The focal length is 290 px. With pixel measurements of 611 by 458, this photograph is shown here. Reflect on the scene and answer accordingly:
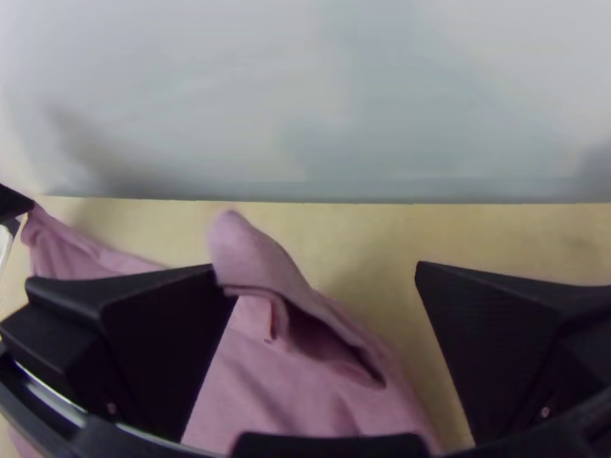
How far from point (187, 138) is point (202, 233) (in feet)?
0.299

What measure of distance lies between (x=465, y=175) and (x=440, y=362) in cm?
16.2

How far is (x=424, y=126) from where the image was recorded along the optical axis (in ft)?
0.648

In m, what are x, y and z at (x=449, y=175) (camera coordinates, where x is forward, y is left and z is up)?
(0.230, -0.125, 0.045)

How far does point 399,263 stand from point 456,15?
0.166 m

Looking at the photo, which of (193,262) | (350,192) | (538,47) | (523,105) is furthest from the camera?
(350,192)

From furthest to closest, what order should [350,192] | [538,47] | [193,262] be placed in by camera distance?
[350,192] → [193,262] → [538,47]

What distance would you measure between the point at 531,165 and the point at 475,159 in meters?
0.061

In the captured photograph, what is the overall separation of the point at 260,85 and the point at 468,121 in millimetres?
160

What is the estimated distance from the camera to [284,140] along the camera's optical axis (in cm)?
23.5

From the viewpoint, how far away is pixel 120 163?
0.987ft

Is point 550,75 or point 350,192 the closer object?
point 550,75

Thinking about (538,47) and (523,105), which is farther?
(523,105)

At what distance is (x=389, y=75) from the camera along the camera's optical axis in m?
0.169

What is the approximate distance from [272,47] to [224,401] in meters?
0.240

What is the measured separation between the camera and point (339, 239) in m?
0.210

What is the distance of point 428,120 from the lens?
0.192 metres

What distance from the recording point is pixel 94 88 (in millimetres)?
209

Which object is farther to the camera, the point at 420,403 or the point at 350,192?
the point at 350,192

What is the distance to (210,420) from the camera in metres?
0.163

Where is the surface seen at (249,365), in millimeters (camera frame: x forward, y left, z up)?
(179, 39, -93)

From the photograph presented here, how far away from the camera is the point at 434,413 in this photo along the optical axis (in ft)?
0.438

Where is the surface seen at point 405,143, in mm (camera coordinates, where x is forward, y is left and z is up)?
(214, -79, 67)
